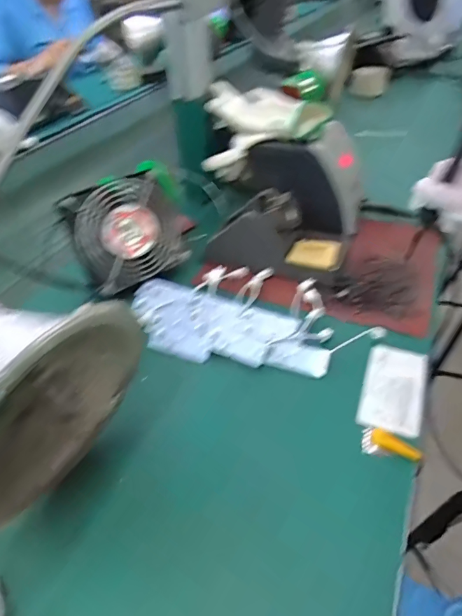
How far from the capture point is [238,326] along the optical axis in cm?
46.3

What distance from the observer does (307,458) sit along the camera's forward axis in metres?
0.415

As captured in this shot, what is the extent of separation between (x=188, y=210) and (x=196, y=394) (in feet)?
1.070

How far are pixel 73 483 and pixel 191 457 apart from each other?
4.20 inches

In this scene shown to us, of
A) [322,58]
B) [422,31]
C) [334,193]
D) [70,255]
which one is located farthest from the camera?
[422,31]

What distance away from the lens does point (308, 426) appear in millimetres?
420

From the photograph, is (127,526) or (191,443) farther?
(191,443)

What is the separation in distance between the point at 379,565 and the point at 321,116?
490 millimetres

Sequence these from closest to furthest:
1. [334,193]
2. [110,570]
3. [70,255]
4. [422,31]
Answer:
[110,570] < [70,255] < [334,193] < [422,31]

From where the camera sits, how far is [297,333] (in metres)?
0.445

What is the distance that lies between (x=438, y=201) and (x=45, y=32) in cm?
151.1

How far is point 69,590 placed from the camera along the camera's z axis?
1.057 ft

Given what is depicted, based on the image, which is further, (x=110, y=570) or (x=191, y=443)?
(x=191, y=443)

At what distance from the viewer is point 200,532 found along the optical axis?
0.388 meters

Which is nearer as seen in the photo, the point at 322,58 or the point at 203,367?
the point at 203,367

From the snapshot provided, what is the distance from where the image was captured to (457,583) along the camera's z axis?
3.024ft

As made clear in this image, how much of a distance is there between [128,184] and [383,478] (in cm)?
41.1

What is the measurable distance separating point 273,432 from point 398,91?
1129 millimetres

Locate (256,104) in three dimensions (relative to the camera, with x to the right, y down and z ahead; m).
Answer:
(0.035, -0.283, 0.603)

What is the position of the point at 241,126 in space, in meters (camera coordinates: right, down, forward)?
(0.014, -0.241, 0.576)

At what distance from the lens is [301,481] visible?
1.346ft

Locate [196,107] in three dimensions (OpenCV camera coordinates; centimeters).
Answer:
(-4.8, -28.2, 60.9)

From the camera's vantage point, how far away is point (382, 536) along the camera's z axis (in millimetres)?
383
